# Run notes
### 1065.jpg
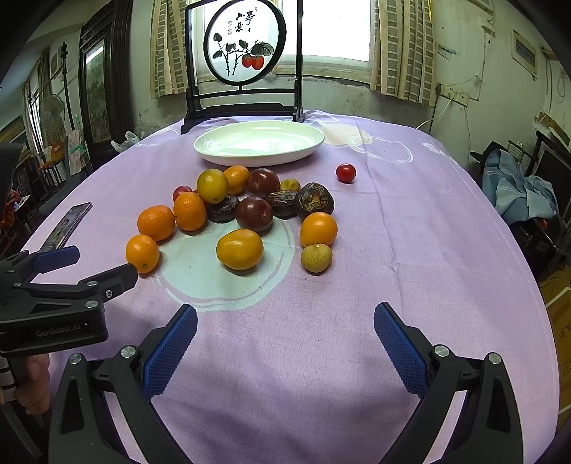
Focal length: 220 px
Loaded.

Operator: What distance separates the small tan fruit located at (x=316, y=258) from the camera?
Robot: 18.6 centimeters
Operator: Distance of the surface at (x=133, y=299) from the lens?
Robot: 16.8 centimeters
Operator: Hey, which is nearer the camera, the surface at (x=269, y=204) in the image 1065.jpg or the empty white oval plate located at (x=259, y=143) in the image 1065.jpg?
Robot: the surface at (x=269, y=204) in the image 1065.jpg
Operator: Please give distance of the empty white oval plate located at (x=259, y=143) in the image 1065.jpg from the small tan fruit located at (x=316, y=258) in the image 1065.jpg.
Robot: 34.1 centimeters
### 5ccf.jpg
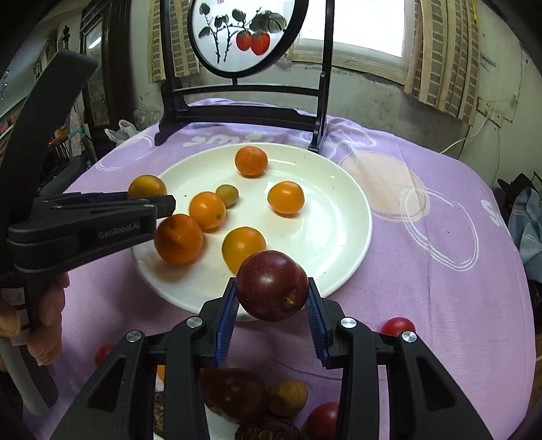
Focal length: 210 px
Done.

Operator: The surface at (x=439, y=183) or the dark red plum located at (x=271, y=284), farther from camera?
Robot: the surface at (x=439, y=183)
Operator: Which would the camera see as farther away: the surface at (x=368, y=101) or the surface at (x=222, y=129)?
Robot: the surface at (x=368, y=101)
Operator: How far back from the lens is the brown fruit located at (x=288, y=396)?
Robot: 10.2 centimeters
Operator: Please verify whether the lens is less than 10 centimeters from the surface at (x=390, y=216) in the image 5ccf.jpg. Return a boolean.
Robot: false
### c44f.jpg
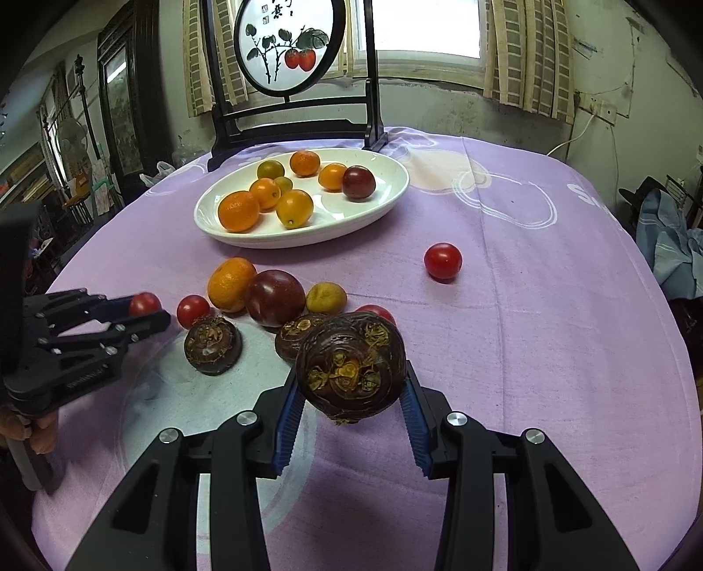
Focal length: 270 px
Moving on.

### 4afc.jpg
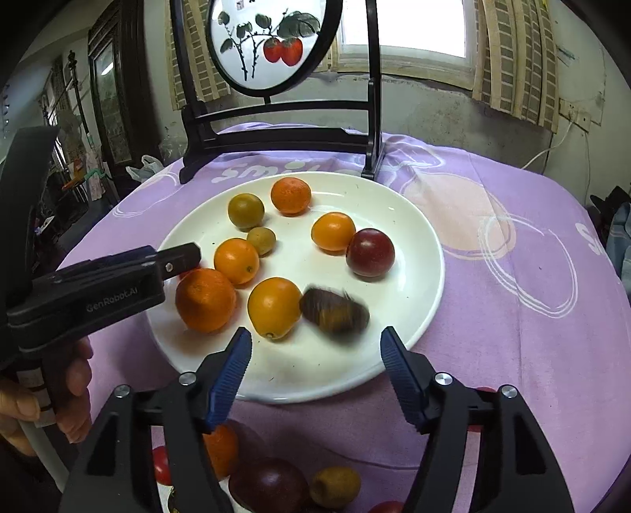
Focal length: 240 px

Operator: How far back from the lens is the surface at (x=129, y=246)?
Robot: 26.4 centimeters
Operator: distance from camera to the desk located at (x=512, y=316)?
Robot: 15.3 centimeters
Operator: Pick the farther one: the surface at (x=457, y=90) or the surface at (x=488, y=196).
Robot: the surface at (x=457, y=90)
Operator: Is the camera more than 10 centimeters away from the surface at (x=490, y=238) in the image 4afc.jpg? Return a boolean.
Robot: true
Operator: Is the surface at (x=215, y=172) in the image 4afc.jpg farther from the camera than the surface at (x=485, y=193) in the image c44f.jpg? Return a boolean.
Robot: true
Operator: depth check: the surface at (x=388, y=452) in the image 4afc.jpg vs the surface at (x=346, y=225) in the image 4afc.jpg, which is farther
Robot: the surface at (x=346, y=225) in the image 4afc.jpg
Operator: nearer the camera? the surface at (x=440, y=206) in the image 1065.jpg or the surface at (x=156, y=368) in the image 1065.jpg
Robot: the surface at (x=156, y=368) in the image 1065.jpg
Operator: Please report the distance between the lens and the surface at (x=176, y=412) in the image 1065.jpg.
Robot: 10.4 centimeters
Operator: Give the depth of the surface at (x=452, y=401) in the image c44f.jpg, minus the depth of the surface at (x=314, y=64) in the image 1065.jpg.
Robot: -73.3 centimeters
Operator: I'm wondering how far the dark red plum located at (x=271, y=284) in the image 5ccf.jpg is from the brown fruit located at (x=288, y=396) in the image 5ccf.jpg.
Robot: 8.1 centimeters
